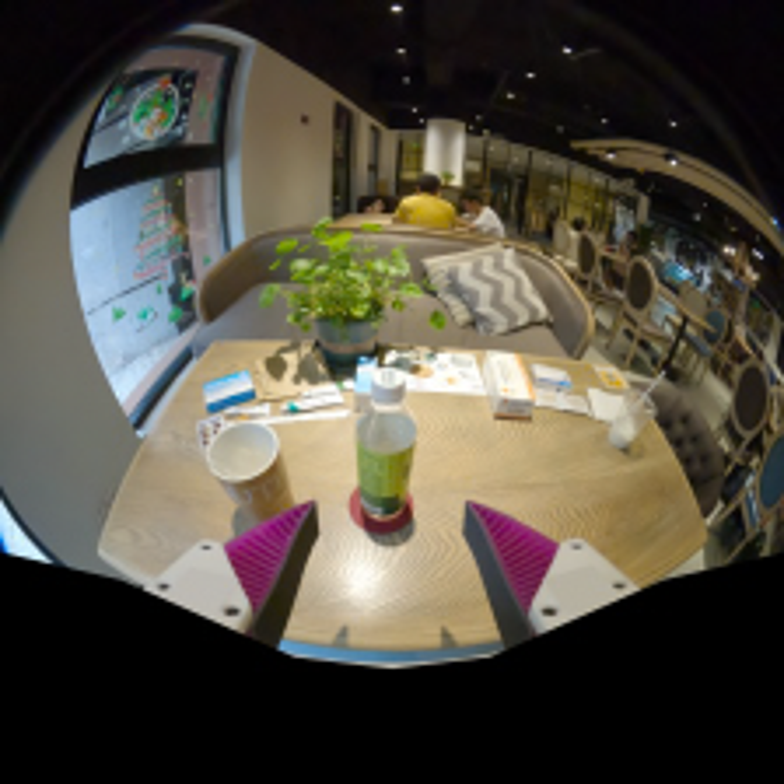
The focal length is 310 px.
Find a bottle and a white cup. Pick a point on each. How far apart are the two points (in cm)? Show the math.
Bottle: pixel (386, 432), depth ≈ 28.8 cm
White cup: pixel (635, 411), depth ≈ 43.9 cm
Offset across the image ≈ 46.2 cm
Depth offset = 43.9 - 28.8 = 15.1 cm
Straight-line distance = √(offset across the image² + depth offset²) = √(46.2² + 15.1²) = 48.6 cm
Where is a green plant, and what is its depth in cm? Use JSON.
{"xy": [351, 285], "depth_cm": 52.8}
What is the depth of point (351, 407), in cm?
55.7
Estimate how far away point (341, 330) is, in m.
0.58
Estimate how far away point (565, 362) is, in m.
0.73
